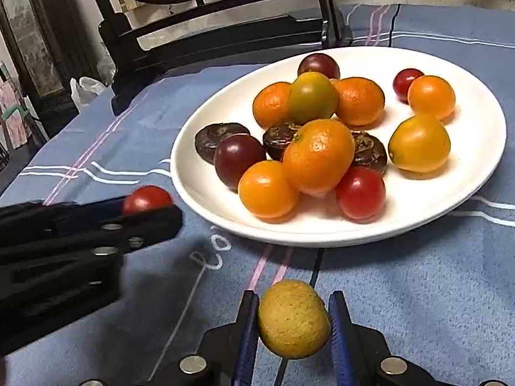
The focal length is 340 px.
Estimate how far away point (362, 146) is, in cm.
21.4
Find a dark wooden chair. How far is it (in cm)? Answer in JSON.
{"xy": [237, 43], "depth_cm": 41.8}
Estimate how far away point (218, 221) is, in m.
0.186
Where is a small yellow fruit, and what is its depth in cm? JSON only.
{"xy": [293, 318], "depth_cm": 10.4}
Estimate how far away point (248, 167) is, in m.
0.225
